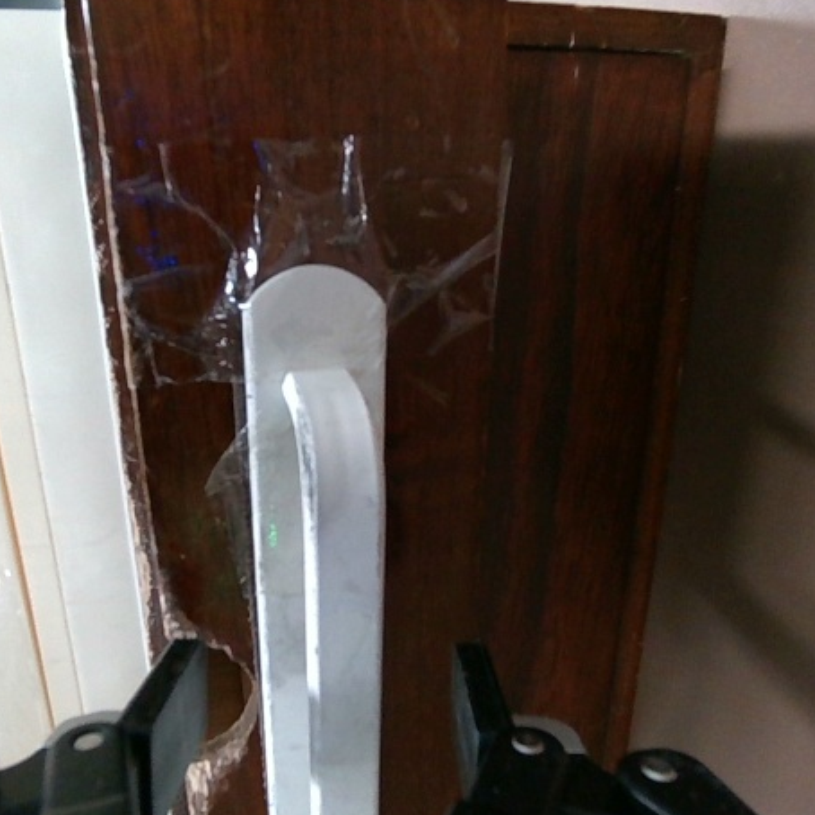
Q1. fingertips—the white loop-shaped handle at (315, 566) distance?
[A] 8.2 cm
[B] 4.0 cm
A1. [B]

